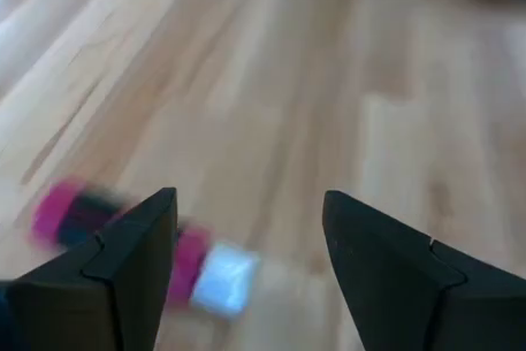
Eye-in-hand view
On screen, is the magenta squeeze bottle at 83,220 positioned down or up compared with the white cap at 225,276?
Up.
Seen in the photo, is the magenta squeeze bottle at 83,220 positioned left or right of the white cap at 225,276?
Left.
